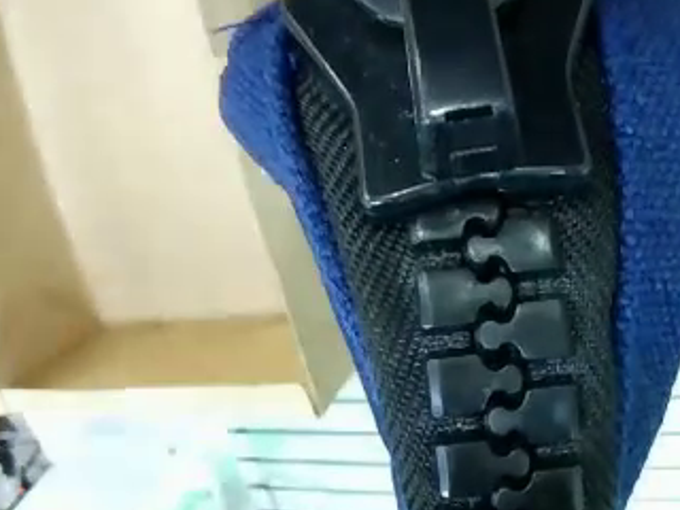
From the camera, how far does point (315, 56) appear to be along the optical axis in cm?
7.6

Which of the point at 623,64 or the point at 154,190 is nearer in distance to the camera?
the point at 623,64

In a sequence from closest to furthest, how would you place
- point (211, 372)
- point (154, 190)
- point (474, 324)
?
point (474, 324), point (211, 372), point (154, 190)

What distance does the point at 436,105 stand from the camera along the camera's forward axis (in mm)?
66

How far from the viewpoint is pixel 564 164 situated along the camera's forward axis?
0.063m

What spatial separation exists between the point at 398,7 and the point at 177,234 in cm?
31.6

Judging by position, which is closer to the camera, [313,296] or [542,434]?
[542,434]

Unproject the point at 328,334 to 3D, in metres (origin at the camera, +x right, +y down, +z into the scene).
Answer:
(-0.004, 0.028, 0.274)

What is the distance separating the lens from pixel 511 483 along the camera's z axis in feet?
0.215

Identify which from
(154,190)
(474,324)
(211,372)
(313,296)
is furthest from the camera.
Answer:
(154,190)

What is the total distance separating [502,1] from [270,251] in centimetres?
19.0

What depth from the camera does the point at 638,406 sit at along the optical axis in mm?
78

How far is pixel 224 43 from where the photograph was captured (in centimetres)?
23.6

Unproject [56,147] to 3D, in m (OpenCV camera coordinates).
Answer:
(-0.147, -0.057, 0.380)

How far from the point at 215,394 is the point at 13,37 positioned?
213mm

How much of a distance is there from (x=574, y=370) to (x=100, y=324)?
0.387m

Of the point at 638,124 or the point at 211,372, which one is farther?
the point at 211,372

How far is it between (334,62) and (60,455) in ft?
2.175

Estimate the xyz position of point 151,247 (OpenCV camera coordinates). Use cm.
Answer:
(-9.5, -0.5, 38.4)

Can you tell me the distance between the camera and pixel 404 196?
0.066 m

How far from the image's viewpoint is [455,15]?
0.068 meters

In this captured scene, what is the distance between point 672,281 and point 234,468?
0.610 m

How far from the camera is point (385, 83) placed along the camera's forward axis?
70mm
